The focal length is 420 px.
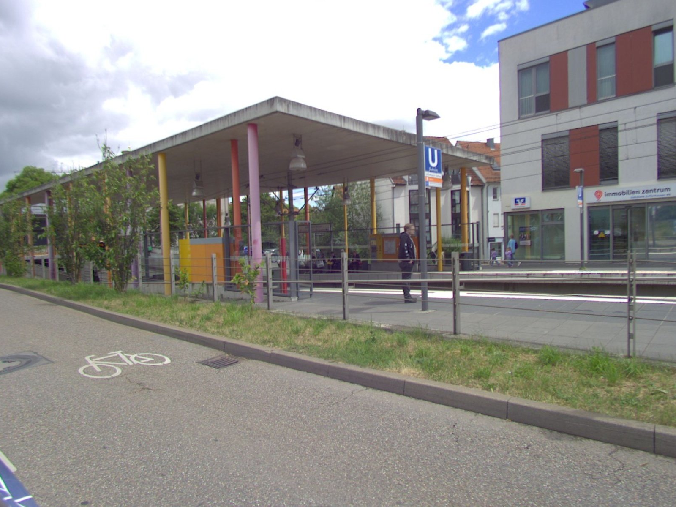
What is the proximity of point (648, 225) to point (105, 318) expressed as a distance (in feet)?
81.2

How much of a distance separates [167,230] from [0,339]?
8.92 metres

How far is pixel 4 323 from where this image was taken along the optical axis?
348 inches

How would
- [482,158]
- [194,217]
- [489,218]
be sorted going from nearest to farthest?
[482,158] < [489,218] < [194,217]

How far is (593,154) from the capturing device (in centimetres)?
2142

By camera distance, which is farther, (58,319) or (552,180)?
(552,180)

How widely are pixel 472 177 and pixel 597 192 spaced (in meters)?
24.0

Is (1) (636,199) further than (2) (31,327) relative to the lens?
Yes

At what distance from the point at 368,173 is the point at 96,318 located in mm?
16283

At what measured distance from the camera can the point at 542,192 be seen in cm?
2306

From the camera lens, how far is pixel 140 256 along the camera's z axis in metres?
12.5

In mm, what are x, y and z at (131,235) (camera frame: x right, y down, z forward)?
(-5539, -460, 11084)

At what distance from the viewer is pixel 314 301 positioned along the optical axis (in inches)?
455

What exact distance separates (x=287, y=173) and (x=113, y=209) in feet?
34.6

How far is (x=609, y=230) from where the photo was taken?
2124cm

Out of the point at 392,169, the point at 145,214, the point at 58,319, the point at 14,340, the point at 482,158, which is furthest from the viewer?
the point at 392,169

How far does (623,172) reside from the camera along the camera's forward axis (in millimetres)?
20593

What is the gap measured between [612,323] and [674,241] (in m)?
17.2

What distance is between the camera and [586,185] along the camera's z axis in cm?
2172

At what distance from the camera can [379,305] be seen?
9.93 metres

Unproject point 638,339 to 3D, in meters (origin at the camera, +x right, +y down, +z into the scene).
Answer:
(3.82, 1.05, 5.50)

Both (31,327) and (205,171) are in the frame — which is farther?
(205,171)

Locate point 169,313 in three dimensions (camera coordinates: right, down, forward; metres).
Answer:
(-3.45, 1.19, 8.48)
